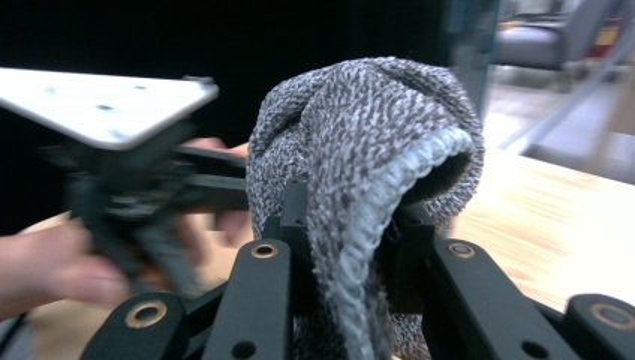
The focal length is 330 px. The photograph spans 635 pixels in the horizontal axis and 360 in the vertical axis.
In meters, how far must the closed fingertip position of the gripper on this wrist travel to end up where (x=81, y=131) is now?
0.11

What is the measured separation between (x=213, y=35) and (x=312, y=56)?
1.494ft

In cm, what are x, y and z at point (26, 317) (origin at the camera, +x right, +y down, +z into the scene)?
(-26.4, 12.5, 29.4)

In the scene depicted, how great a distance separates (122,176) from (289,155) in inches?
3.80

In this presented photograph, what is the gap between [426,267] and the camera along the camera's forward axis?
77 millimetres

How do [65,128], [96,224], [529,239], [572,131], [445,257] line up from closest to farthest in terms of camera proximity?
[445,257]
[65,128]
[96,224]
[529,239]
[572,131]

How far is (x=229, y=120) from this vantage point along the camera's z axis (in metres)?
1.07

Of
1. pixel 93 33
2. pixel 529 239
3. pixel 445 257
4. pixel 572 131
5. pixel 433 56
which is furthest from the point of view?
pixel 572 131

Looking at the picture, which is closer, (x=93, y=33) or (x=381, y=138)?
(x=381, y=138)

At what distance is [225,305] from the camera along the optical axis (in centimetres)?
5.6

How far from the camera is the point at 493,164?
47.5cm

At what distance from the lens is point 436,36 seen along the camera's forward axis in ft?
4.16

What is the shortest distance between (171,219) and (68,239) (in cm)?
4.8

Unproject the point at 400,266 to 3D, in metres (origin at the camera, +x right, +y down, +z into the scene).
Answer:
(0.020, 0.021, 0.077)

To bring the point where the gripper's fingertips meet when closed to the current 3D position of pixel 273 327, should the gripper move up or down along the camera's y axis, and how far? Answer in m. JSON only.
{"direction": "down", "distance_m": 0.017}

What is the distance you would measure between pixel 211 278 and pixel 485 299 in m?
0.30

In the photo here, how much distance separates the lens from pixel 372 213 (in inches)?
2.62

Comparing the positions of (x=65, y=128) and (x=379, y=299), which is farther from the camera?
(x=65, y=128)

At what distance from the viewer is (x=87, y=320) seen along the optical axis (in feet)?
0.94

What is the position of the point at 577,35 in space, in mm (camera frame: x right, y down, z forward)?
(2117, -1172, 2623)

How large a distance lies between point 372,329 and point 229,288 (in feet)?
0.12

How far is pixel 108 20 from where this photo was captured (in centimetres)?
72.5

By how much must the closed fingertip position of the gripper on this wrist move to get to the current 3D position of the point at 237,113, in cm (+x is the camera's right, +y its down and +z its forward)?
(-27.4, -22.9, 97.6)

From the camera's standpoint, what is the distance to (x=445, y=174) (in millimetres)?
83

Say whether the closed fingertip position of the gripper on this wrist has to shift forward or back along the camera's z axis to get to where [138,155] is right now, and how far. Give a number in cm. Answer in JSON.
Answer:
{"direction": "forward", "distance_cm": 3.1}

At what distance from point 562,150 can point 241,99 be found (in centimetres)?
170.9
